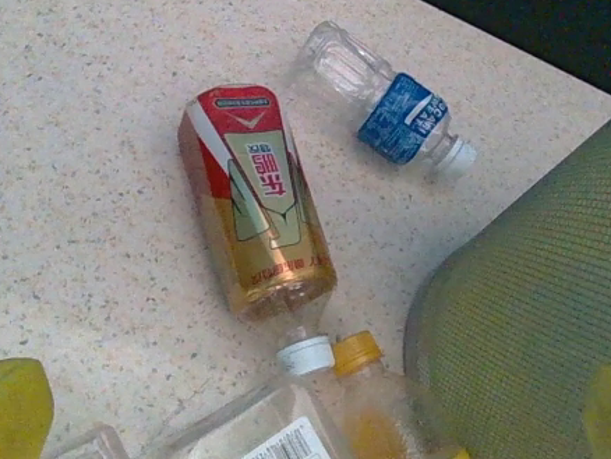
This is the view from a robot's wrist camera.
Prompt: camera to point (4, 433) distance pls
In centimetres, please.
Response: 8.4

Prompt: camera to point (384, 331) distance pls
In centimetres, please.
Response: 37.9

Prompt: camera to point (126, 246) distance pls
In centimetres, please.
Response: 34.0

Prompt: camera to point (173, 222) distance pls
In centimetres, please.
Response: 35.9

